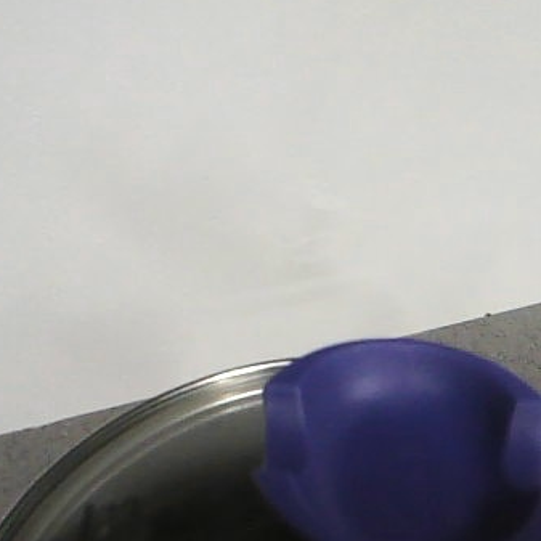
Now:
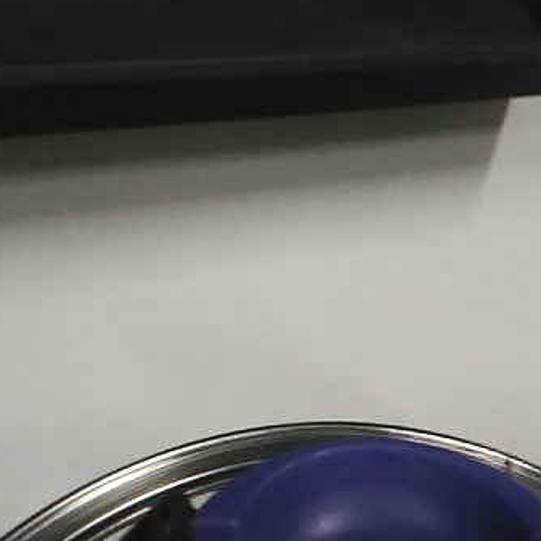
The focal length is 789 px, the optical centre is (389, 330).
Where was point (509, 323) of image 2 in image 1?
[495, 93]
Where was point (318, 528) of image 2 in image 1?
moved
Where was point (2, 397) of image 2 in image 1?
out of view
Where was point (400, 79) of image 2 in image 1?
out of view
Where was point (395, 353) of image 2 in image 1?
[364, 107]
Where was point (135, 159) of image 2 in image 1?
out of view
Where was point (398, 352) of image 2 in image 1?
[367, 105]
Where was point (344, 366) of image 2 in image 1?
[304, 112]
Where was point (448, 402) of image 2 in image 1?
[417, 176]
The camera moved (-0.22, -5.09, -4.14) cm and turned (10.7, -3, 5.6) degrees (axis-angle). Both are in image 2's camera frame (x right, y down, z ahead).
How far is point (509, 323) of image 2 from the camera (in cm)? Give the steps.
In image 1: (495, 93)
Lens distortion: small
Corrected for the turn = (495, 93) rotated by (-10.7, 3, -5.6) degrees = (517, 235)
Shift in y = 235 - 323 = -88 px
Pixels from centre = 235 - 330 = -95 px
Depth = (focal length * move down - pixels from centre * move ahead) / shift = (789 * (-5.09) - (-95) * (-4.14)) / (-88) = (-4016.01 - 393.3) / (-88) = -4409.31 / (-88) = 50.1 cm
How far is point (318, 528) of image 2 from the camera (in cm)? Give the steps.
In image 1: it moved, so can't triangulate
Depth ≈ 11.5 cm
